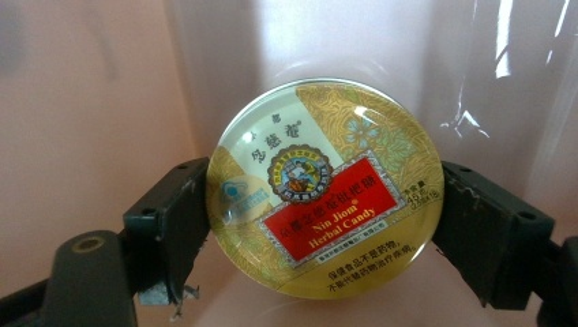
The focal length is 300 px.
- For a 0.11 meters opening, is the round candy tin narrow enough? Yes or no?
- Yes.
- the depth at the round candy tin?
- About 0.081 meters.
